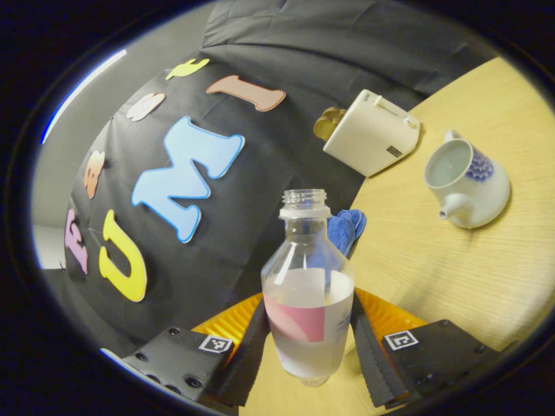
Compared with the blue coaster at pixel 348,226, the spot at 280,236 is farther from the lens by 5.0 inches.
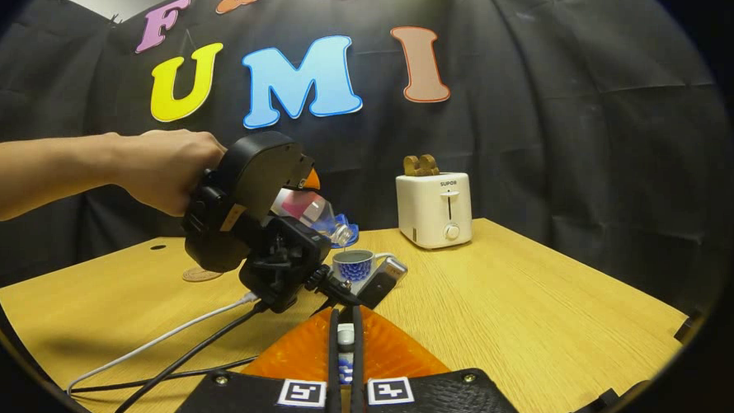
Compared with the spot at 463,358, the white toaster at pixel 435,209 is farther from the lens by 12.6 inches.
